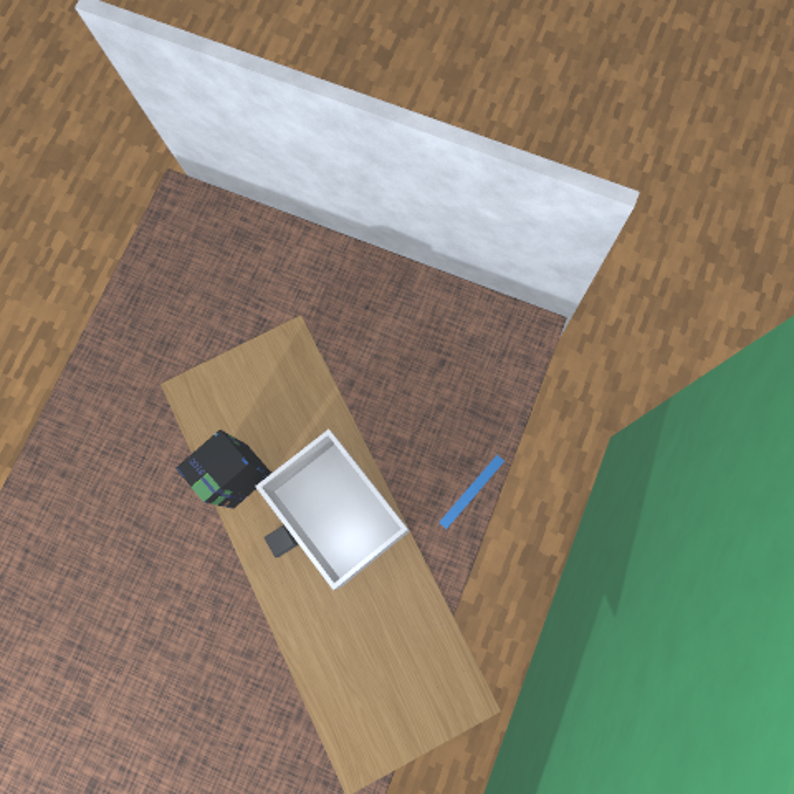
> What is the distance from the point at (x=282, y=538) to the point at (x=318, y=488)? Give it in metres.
0.09 metres.
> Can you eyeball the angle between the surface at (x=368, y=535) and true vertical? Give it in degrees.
90 degrees.
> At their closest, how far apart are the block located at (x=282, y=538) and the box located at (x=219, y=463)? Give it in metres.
0.07 metres.
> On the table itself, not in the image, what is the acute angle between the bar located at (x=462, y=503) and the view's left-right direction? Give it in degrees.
48 degrees.
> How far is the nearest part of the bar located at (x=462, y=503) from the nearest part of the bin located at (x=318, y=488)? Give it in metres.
0.04 metres.
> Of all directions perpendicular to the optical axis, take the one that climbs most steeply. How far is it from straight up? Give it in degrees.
78 degrees.
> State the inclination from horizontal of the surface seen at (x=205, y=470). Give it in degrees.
0 degrees.
